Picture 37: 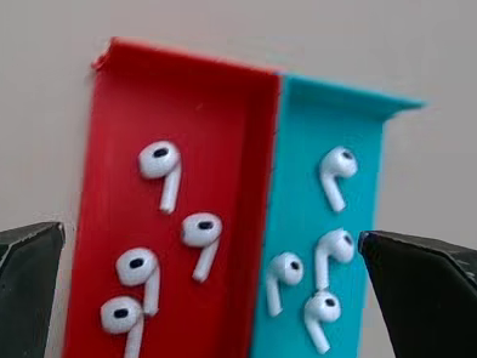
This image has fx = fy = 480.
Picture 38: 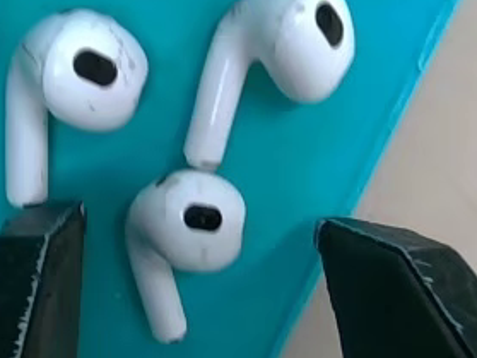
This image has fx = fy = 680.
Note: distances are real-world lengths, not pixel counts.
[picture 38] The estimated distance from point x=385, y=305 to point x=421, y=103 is 0.037 metres.
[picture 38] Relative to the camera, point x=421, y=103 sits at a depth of 0.108 metres.
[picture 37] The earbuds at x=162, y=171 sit 0.206 metres from the camera.
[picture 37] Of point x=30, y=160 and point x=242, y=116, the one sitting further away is point x=242, y=116.
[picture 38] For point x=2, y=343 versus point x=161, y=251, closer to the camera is point x=2, y=343.
